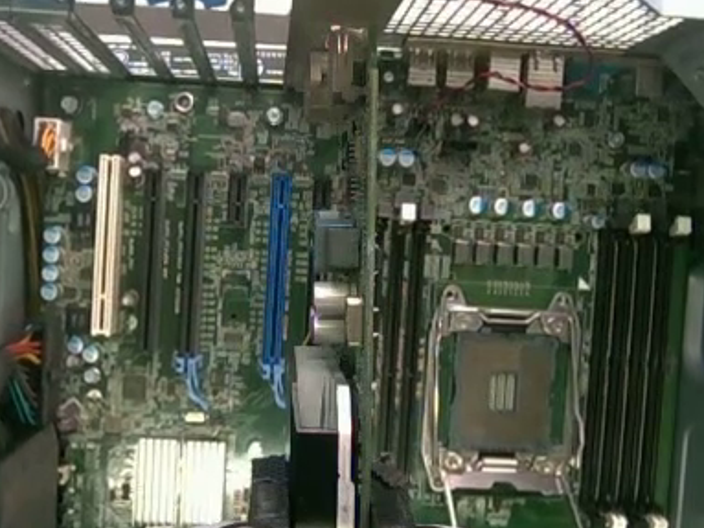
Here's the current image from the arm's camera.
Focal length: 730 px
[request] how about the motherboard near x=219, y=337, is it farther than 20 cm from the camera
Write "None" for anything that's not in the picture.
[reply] yes
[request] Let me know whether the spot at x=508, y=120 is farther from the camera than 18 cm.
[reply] yes
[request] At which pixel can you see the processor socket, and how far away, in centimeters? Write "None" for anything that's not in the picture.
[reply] x=506, y=396, 37.0 cm
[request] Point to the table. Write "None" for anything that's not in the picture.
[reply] None
